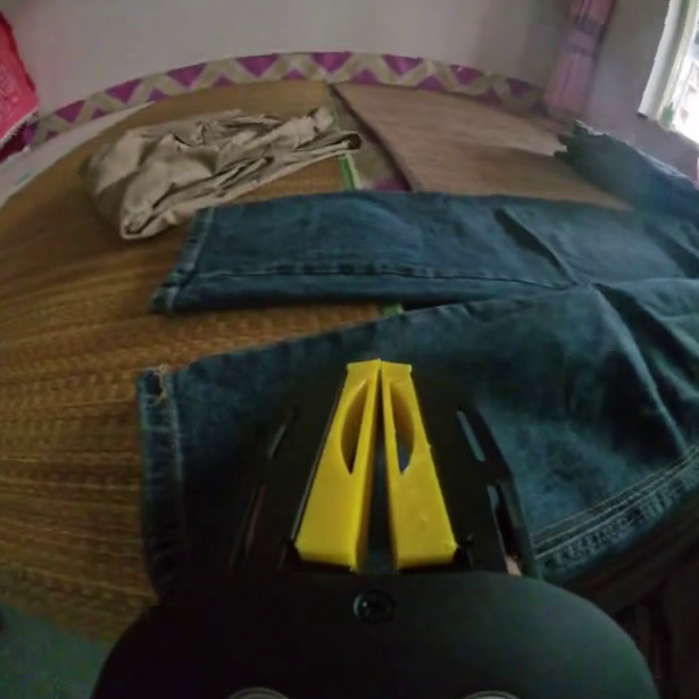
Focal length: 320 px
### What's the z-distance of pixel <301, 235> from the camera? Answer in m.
0.337 metres

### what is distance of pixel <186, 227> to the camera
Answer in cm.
36.9 centimetres

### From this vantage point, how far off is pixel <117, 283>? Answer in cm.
30.2 centimetres

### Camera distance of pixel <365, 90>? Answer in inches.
54.9 inches

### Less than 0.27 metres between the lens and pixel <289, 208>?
No

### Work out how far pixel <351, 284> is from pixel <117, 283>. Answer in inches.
10.2 inches

